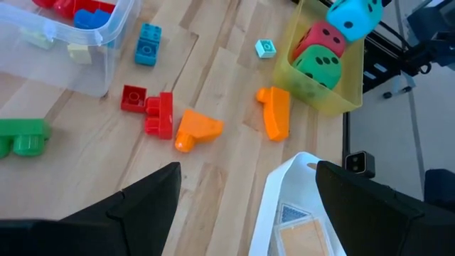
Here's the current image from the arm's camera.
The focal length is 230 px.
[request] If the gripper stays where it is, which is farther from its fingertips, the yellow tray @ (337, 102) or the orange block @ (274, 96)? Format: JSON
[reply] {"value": "yellow tray"}
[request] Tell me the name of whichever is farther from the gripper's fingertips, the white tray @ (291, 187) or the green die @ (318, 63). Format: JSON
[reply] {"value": "green die"}
